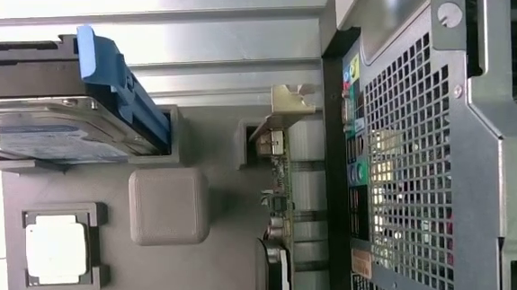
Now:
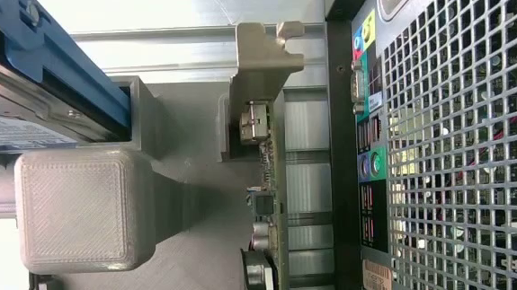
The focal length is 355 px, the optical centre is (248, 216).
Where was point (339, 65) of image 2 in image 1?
[332, 94]
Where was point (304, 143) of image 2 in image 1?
[304, 154]
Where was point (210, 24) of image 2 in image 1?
[228, 59]
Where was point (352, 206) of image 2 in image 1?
[343, 205]
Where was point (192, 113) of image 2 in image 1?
[215, 130]
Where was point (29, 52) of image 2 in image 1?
[128, 105]
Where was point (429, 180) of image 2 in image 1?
[395, 186]
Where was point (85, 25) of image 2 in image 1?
[128, 59]
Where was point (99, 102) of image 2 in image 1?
[154, 128]
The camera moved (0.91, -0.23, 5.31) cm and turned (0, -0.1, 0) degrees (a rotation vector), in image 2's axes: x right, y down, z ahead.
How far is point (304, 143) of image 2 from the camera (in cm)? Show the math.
Match in image 1: (304, 154)
Lens distortion: small
Corrected for the turn = (304, 154) rotated by (0, 0.1, 0) degrees = (305, 154)
Shift in y = 154 - 143 = 11 px
Pixels from centre = 154 - 216 = -62 px
Depth = (focal length · move down - pixels from centre · move ahead) / shift = (355 · (-0.23) - (-62) · 5.31) / 11 = (-81.65 - (-329.22)) / 11 = 247.57 / 11 = 22.5 cm
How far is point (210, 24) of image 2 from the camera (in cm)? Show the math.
Match in image 1: (228, 59)
Lens distortion: small
Corrected for the turn = (228, 59) rotated by (0, 0.1, 0) degrees = (229, 59)
Shift in y = 59 - 24 = 35 px
Pixels from centre = 59 - 216 = -157 px
Depth = (focal length · move down - pixels from centre · move ahead) / shift = (355 · (-0.23) - (-157) · 5.31) / 35 = (-81.65 - (-833.67)) / 35 = 752.02 / 35 = 21.5 cm
